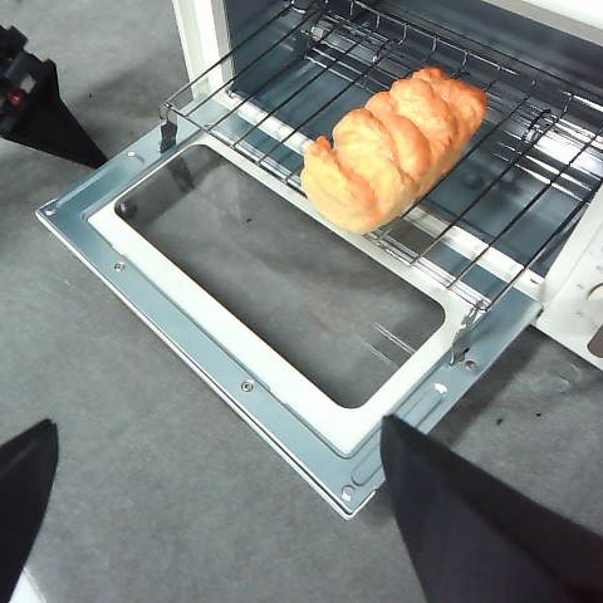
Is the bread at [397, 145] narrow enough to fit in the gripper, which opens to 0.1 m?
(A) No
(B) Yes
(B)
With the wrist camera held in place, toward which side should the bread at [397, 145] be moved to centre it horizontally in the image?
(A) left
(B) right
(A)
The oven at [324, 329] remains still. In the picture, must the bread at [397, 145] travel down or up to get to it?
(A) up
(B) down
(B)
